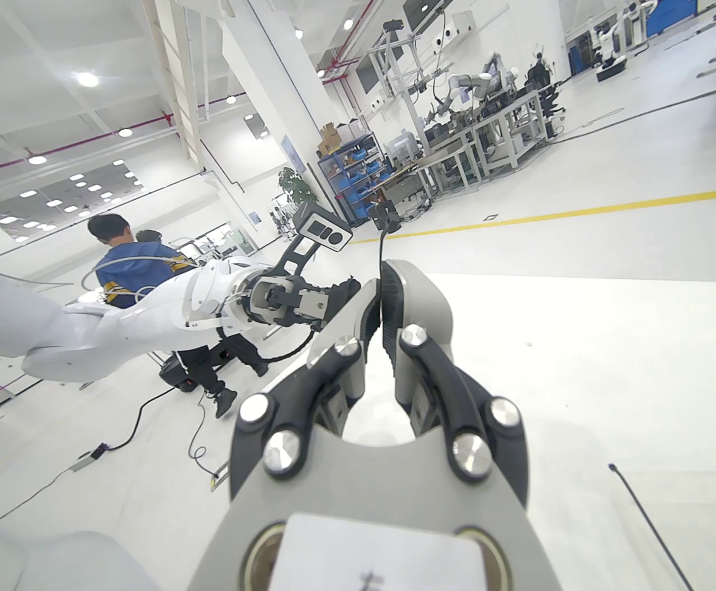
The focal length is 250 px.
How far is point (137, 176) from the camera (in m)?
5.635
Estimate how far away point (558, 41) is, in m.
4.650
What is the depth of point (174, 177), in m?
6.030
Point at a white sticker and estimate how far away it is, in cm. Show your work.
Position in the image: (324, 553)
Opposite edges: (279, 552), (480, 552)
Size in the image = 480 − 279 = 201 px
Physical size ≈ 3.6 cm
Depth = focal length × physical size ÷ size in the image = 250 × 3.6 ÷ 201 = 4.5 cm
